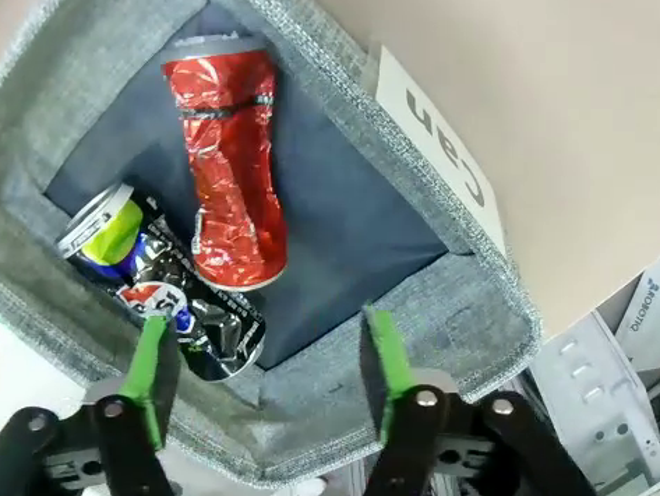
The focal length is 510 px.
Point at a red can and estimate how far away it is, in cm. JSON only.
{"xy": [229, 165], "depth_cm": 24.1}
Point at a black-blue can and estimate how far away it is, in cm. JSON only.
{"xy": [165, 289], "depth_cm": 27.0}
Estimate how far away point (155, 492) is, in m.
0.078
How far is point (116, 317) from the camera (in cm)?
32.0
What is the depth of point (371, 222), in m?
0.293
